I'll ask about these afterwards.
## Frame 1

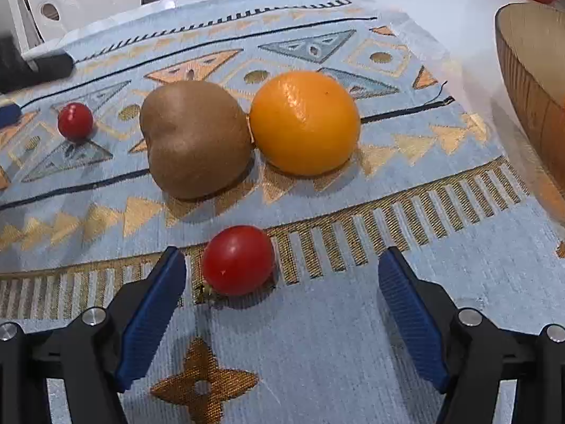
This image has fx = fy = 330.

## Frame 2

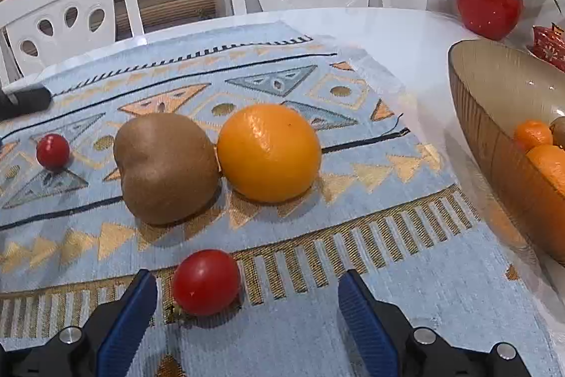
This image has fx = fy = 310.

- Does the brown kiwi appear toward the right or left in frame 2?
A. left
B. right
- A
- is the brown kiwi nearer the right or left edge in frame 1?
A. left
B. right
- A
